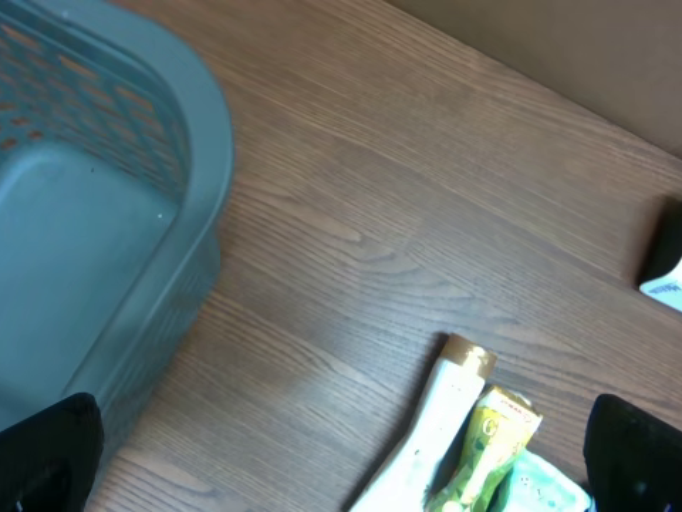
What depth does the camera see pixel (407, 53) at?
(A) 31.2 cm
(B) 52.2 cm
(B)
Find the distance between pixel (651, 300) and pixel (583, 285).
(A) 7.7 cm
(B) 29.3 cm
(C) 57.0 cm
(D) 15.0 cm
(A)
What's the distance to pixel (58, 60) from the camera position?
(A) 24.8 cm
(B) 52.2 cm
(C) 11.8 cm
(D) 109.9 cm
(A)
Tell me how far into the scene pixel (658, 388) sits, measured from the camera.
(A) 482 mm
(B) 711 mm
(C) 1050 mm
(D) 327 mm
(A)
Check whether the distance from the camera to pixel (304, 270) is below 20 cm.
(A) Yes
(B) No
(B)
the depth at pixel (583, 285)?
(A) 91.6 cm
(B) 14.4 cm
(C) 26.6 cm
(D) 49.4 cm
(D)
